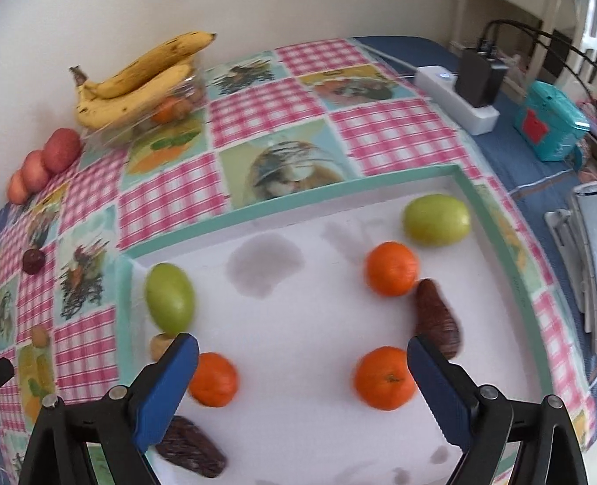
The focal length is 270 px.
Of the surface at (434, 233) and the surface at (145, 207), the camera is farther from the surface at (145, 207).
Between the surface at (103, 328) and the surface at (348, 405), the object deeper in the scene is the surface at (103, 328).
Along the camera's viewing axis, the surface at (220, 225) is 19.8cm out.
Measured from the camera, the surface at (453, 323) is 13.9cm away.
